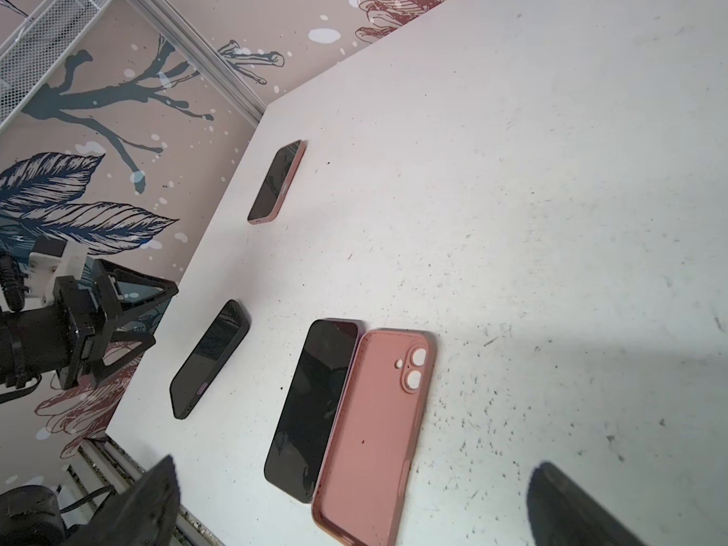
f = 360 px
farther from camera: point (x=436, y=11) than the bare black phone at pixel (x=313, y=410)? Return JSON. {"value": true}
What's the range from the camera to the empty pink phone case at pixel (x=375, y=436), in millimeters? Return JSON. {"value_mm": 283}
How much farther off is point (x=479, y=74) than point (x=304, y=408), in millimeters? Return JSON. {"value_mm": 84}
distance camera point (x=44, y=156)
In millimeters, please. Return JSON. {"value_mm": 587}
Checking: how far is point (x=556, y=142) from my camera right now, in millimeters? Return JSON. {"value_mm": 313}
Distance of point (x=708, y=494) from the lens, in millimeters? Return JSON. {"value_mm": 172}
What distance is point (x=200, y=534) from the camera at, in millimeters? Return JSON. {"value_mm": 356}
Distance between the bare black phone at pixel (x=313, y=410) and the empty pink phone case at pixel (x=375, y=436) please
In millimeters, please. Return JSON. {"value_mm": 69}
